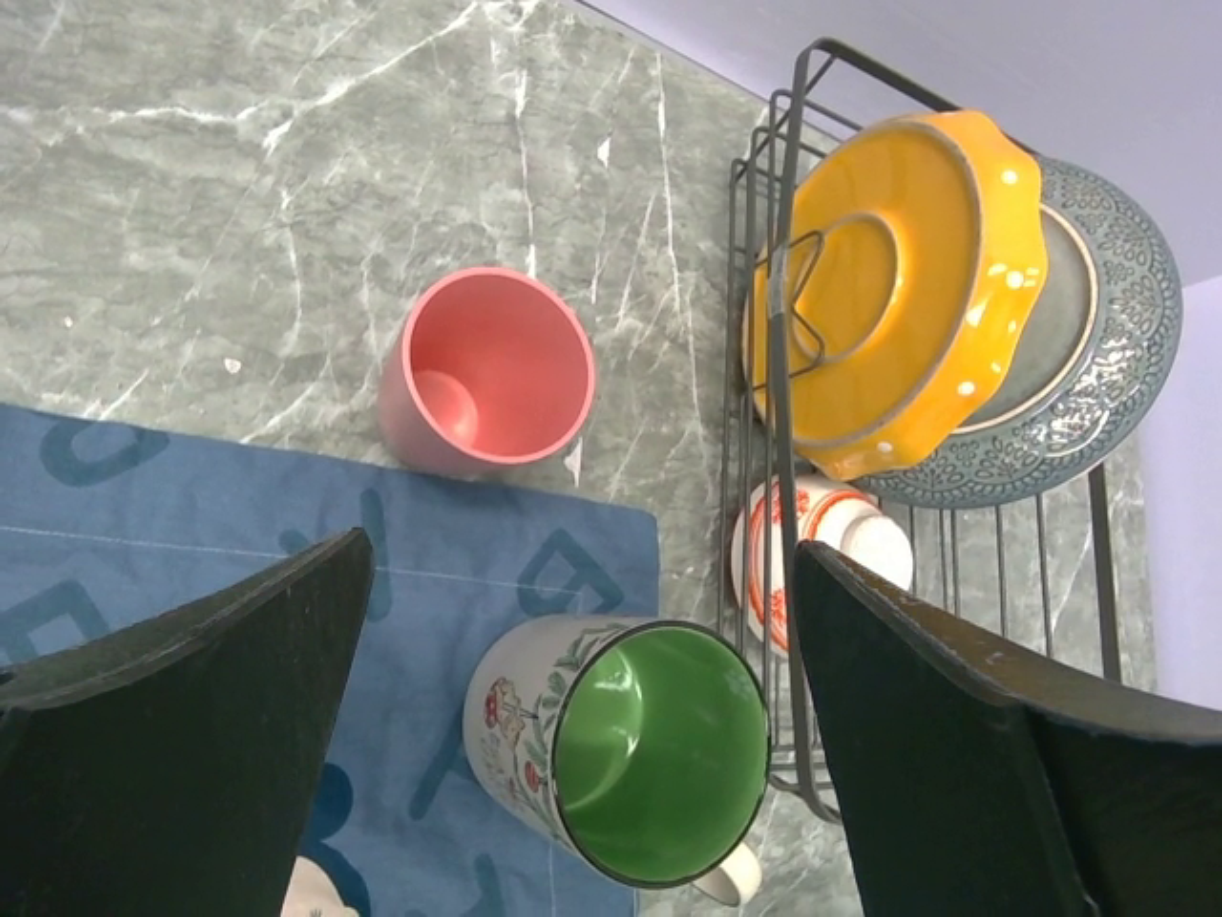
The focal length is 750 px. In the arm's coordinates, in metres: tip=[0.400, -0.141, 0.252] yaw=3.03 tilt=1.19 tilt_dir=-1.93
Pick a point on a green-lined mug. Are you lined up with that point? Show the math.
Green-lined mug: pixel (617, 730)
Where the gripper would land if lowered vertically: (343, 601)
Gap right in the image ≈ 0.141 m
Gap up in the image ≈ -0.062 m
Image right, in the arm's axes = (cos(yaw), sin(yaw)) = (cos(3.03), sin(3.03)) = (-0.994, 0.111)
Image up, in the arm's axes = (-sin(yaw), cos(yaw)) = (-0.111, -0.994)
Move = gap right × image right + gap up × image up = 0.141 × (-0.994, 0.111) + (-0.062) × (-0.111, -0.994) = (-0.133, 0.077) m
Goal = tip + move = (0.400, -0.141) + (-0.133, 0.077) = (0.267, -0.064) m
Length of the move = √((-0.133)² + 0.077²) = 0.154 m
Lined up (within 0.02 m)? 0.154 ≥ 0.02, so no
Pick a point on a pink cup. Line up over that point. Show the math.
Pink cup: pixel (489, 367)
Where the gripper would land if lowered vertically: (343, 601)
Gap right in the image ≈ 0.050 m
Gap up in the image ≈ 0.111 m
Image right, in the arm's axes = (cos(yaw), sin(yaw)) = (cos(3.03), sin(3.03)) = (-0.994, 0.111)
Image up, in the arm's axes = (-sin(yaw), cos(yaw)) = (-0.111, -0.994)
Move = gap right × image right + gap up × image up = 0.050 × (-0.994, 0.111) + 0.111 × (-0.111, -0.994) = (-0.062, -0.105) m
Goal = tip + move = (0.400, -0.141) + (-0.062, -0.105) = (0.338, -0.246) m
Length of the move = √((-0.062)² + (-0.105)²) = 0.122 m
Lined up already (within 0.02 m)? 0.122 ≥ 0.02, so no
